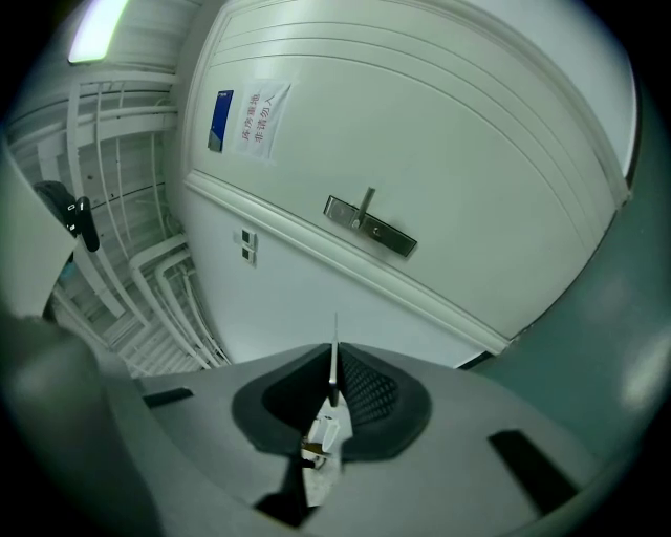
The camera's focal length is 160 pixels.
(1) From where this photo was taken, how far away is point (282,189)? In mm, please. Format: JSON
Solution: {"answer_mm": 550}
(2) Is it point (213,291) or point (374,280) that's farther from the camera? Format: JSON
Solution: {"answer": "point (213,291)"}
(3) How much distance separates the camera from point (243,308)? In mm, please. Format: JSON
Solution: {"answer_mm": 1169}
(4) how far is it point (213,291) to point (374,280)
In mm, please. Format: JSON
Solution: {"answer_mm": 1455}
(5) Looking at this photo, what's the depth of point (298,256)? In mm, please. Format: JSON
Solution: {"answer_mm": 688}
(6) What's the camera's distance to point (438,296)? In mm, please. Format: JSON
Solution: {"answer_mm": 563}
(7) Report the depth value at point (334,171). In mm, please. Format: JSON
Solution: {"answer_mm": 462}
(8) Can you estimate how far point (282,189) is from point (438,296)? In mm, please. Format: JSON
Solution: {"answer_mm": 736}
